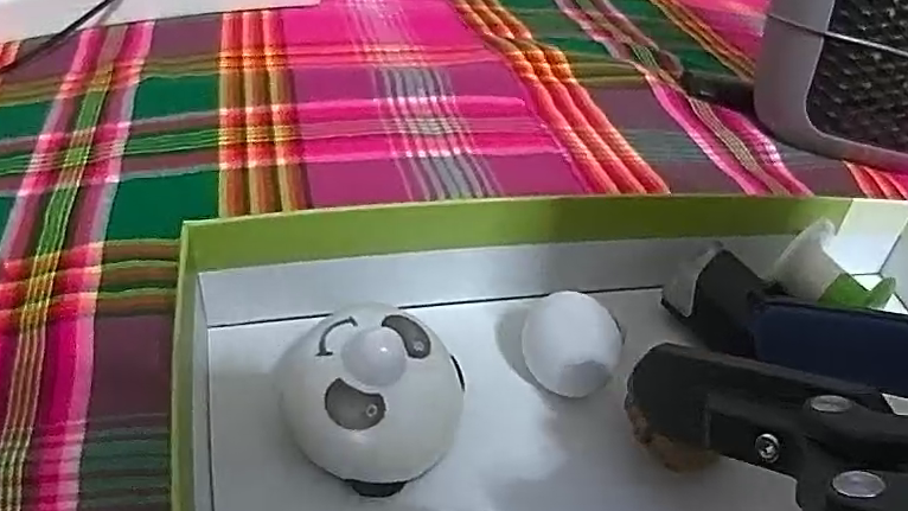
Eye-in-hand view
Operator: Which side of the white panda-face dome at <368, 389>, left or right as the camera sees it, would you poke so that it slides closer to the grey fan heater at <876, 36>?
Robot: Left
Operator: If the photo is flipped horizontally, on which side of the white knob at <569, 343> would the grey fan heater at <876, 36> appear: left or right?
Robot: Left
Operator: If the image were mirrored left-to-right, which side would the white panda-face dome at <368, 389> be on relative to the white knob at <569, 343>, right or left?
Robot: Right
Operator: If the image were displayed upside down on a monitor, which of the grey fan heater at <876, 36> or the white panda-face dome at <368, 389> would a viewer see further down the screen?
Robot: The grey fan heater
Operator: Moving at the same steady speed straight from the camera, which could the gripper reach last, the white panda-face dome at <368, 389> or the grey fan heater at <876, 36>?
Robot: The grey fan heater
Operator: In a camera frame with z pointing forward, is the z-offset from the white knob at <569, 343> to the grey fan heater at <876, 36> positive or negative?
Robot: Positive
